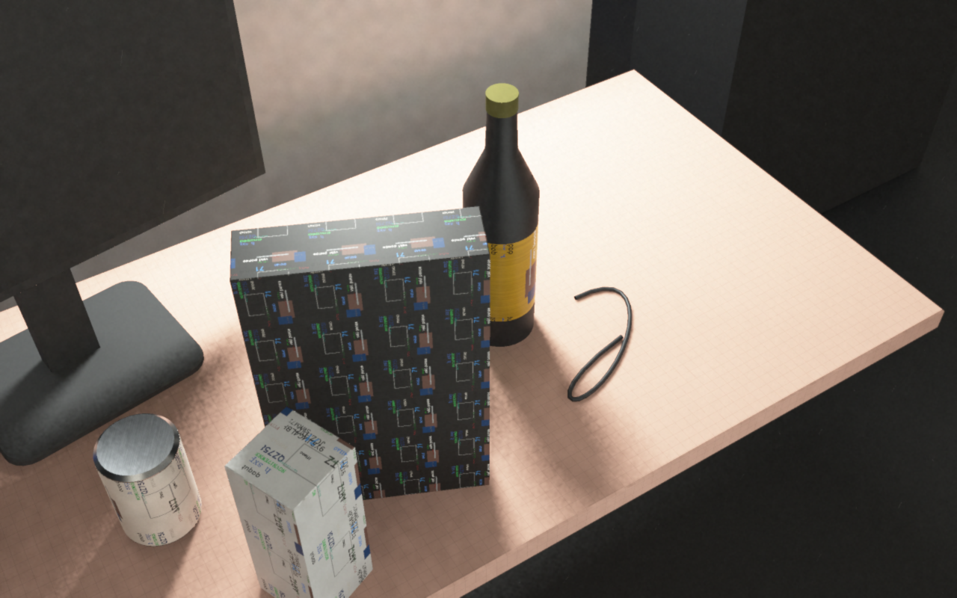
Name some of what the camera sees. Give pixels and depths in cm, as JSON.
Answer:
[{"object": "box", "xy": [376, 339], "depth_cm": 86.8}]

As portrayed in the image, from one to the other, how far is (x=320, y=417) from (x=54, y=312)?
1.119 feet

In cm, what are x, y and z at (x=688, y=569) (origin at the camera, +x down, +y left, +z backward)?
(46.5, -36.1, -185.0)

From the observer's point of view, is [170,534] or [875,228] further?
[875,228]

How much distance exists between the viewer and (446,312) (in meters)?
0.857

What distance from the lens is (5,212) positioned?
972mm

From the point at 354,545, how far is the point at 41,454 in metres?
0.354

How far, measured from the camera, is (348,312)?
84.1 centimetres

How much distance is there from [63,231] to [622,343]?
575mm

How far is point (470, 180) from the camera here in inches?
40.83

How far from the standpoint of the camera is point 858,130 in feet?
7.706

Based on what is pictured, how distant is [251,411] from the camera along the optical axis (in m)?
1.101

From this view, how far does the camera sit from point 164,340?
115.6 cm

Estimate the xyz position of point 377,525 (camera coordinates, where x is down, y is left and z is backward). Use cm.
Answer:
(21.2, 9.4, -100.5)

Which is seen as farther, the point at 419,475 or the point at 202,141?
the point at 202,141

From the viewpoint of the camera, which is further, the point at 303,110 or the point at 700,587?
the point at 700,587

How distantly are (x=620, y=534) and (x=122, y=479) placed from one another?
116.1cm

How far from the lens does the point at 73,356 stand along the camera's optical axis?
3.713 ft
